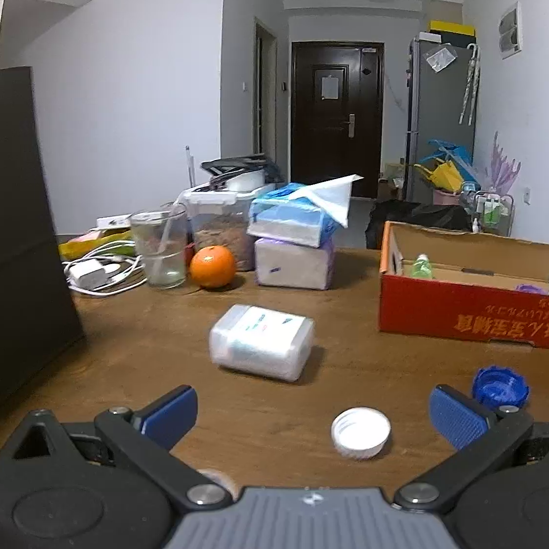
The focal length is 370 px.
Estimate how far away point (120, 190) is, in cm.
274.0
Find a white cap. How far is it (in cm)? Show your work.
Location: (359, 433)
Endpoints: (330, 433), (391, 433)
Apparent size = 391 - 330 = 61 px
True size ≈ 4.5 cm
Distance from the camera = focal length * true size / apparent size = 370 * 4.5 / 61 = 27.3 cm
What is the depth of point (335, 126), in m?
4.342
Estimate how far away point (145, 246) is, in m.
0.467
